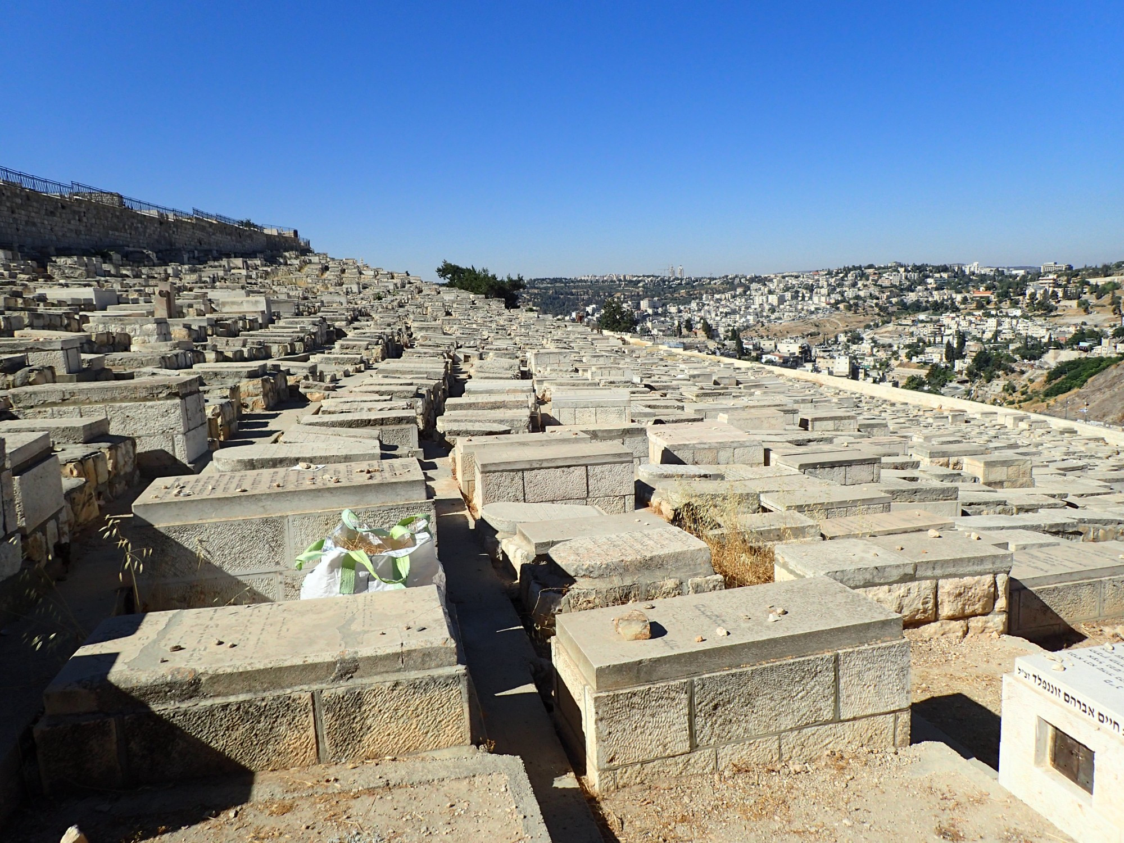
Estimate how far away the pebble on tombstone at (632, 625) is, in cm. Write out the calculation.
Endpoints: (614, 625), (650, 625)
Actual span ≈ 13.2 cm
Span in the image = 650 - 614 = 36 px
Focal length ≈ 760 px
Distance from the camera = focal length · actual span / span in the image = 760 · 13.2 / 36 = 278.7 cm
